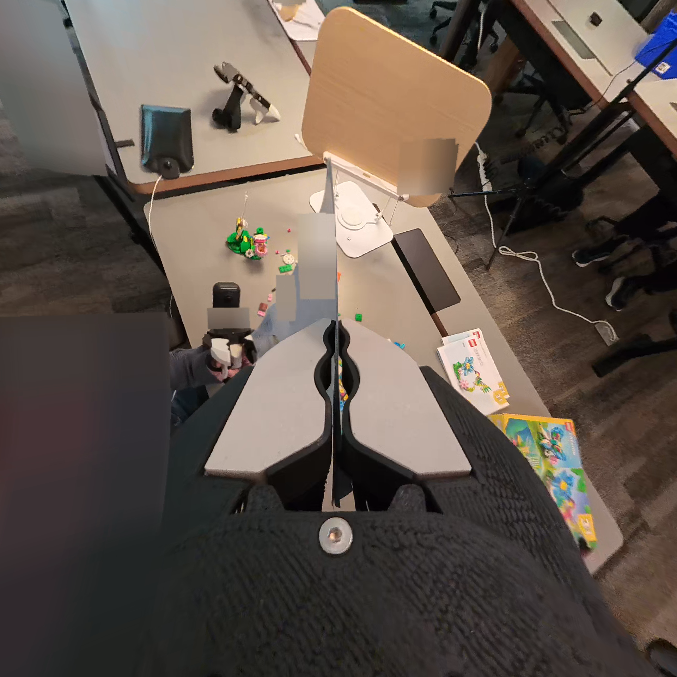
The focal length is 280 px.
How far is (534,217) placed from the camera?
186.6 centimetres

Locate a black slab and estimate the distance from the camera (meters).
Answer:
[425, 270], 0.809 meters

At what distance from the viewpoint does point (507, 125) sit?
7.480 feet

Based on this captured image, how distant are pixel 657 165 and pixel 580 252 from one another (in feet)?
2.79

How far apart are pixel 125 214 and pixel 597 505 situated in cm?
136.9

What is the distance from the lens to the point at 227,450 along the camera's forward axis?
0.07 m

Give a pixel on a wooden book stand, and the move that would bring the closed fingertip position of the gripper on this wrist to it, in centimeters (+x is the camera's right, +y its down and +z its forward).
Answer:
(395, 98), offset (10.8, -44.2, 39.2)

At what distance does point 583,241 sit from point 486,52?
195.5 centimetres

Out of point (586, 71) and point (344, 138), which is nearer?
point (344, 138)

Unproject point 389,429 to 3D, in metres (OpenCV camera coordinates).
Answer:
(0.013, 0.023, 0.073)

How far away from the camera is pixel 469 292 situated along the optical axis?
818 mm

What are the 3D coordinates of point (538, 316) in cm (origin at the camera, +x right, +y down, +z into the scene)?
(124.4, -13.7, 177.0)

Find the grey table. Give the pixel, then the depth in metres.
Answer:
(384, 293), 0.761 metres

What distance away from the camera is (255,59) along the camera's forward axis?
86.1 cm

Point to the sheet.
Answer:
[329, 205]

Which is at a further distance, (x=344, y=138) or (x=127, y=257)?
(x=127, y=257)

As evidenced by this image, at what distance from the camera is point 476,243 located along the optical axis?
6.057 ft

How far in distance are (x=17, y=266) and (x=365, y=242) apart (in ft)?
5.15

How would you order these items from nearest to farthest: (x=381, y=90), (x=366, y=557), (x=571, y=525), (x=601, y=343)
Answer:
(x=366, y=557)
(x=381, y=90)
(x=571, y=525)
(x=601, y=343)

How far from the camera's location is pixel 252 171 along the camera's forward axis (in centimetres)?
75.1

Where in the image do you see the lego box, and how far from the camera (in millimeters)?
(549, 473), 630 millimeters

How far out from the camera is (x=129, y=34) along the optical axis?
2.594 feet
